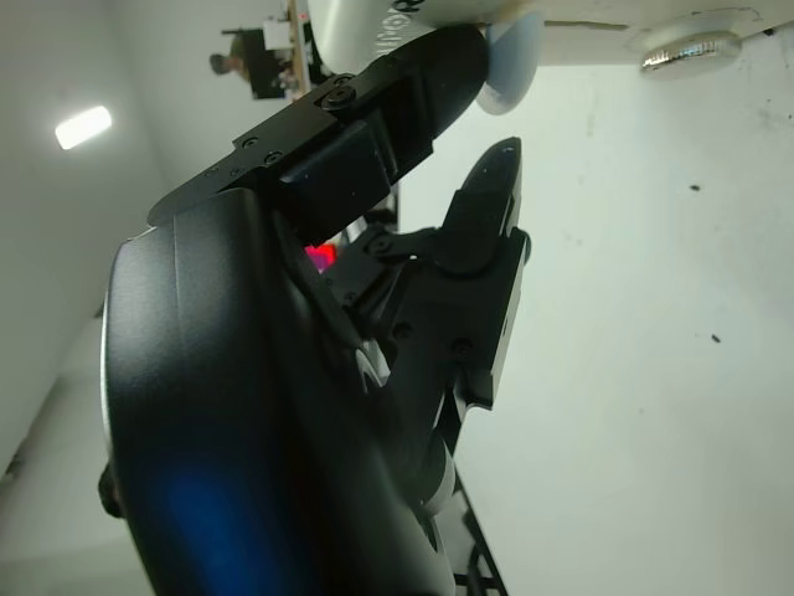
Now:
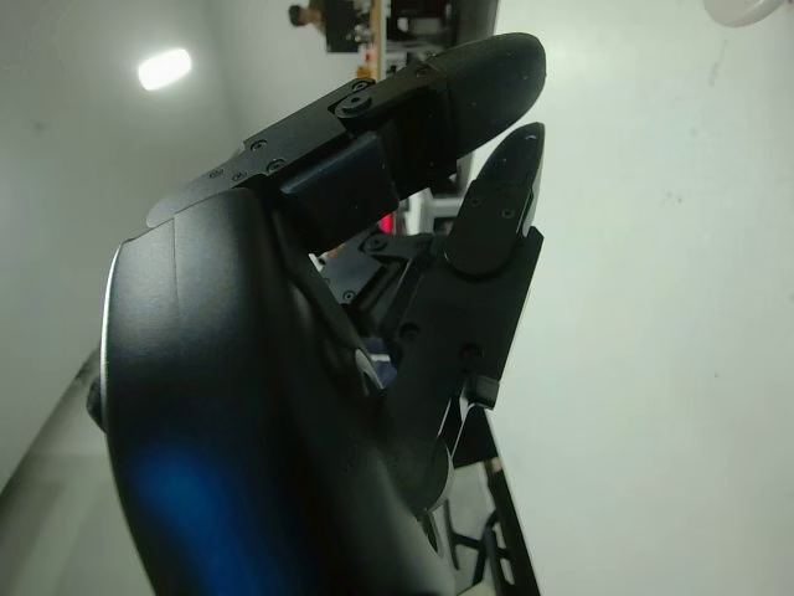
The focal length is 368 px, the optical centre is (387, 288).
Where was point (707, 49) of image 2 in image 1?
[582, 103]
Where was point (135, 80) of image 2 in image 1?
[53, 139]
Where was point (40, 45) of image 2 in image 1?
out of view
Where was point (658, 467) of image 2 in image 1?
[606, 499]
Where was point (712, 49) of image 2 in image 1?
[586, 103]
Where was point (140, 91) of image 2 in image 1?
[58, 150]
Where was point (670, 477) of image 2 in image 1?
[619, 508]
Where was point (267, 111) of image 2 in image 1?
[198, 160]
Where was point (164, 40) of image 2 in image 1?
[82, 99]
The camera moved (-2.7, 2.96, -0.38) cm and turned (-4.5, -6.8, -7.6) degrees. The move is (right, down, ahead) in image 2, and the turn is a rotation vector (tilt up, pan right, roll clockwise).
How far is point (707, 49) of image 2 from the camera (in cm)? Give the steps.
Match in image 1: (582, 103)
Lens distortion: too large to triangulate
Depth ~ 24.7 cm
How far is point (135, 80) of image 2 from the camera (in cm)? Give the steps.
Match in image 1: (53, 139)
Lens distortion: small
Corrected for the turn = (53, 139) rotated by (4.5, 6.8, 7.6) degrees = (137, 81)
Shift in x = 137 - 135 = 2 px, too small to triangulate
Depth ~ 323.4 cm
